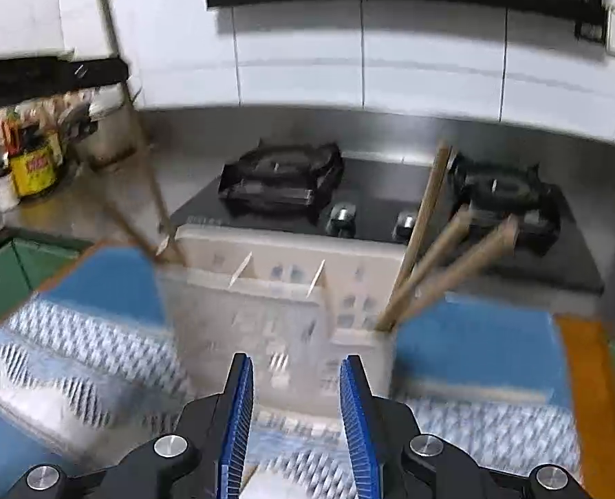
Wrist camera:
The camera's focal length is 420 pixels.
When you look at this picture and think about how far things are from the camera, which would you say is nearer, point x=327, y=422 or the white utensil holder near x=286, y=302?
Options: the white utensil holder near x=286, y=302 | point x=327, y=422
the white utensil holder near x=286, y=302
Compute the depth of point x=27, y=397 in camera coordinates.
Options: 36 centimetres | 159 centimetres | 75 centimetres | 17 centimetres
36 centimetres
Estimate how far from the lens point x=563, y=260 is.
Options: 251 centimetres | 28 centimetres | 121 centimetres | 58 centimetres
58 centimetres
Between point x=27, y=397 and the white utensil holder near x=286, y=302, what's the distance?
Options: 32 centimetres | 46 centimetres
32 centimetres
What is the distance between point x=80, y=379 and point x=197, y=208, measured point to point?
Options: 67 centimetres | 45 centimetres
45 centimetres
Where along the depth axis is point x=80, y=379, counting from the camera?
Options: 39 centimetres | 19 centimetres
39 centimetres
